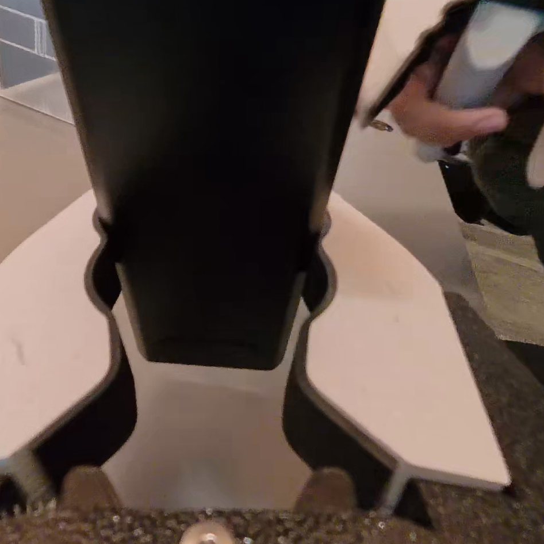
**Question:** The surface at <253, 104> and the surface at <265, 424>: which of them is farther from the lens?
[A] the surface at <265, 424>
[B] the surface at <253, 104>
**Answer:** [A]

**Question:** Depth reading at the surface at <389, 259>?
[A] 103 millimetres
[B] 187 millimetres
**Answer:** [A]

**Question:** Check which of the surface at <145, 126> and the surface at <455, 89> is farther from the camera.
[A] the surface at <145, 126>
[B] the surface at <455, 89>
**Answer:** [B]

**Question:** Please tell me the depth of the surface at <5, 387> as seen from the camera.
[A] 267 millimetres
[B] 68 millimetres
[C] 169 millimetres
[D] 107 millimetres
**Answer:** [B]

**Question:** How much distance lies between the surface at <145, 126> and the surface at <439, 356>, point to point?
[A] 37 millimetres
[B] 63 millimetres
[C] 108 millimetres
[D] 186 millimetres
**Answer:** [B]

**Question:** What is the distance between the camera and the surface at <439, 356>?
[A] 255 millimetres
[B] 145 millimetres
[C] 82 millimetres
**Answer:** [C]

